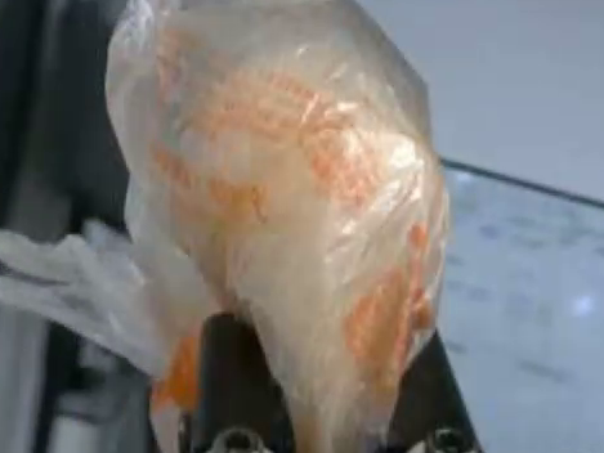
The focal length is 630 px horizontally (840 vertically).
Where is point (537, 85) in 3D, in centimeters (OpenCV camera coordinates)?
(105.4, -46.6, 297.1)

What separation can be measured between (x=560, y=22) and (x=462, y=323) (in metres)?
1.12

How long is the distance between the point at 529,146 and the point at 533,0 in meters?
0.49

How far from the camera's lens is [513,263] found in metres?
2.83

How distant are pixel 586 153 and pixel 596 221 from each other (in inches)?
9.93

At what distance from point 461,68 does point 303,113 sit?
9.659ft

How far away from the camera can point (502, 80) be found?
2952mm

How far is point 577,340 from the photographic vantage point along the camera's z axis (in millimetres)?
2864

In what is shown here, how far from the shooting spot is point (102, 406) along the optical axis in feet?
5.63

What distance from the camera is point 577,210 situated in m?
2.87

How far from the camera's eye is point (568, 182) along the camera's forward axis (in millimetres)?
2965

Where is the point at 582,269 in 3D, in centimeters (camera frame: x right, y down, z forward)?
(123.6, 15.1, 287.3)

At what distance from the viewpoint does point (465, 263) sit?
2796 millimetres

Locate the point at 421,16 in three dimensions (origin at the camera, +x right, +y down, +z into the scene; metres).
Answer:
(0.526, -0.693, 2.919)

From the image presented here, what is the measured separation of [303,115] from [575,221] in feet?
9.84

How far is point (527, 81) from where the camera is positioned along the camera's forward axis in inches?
116.72

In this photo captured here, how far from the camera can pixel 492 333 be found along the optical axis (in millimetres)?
2813
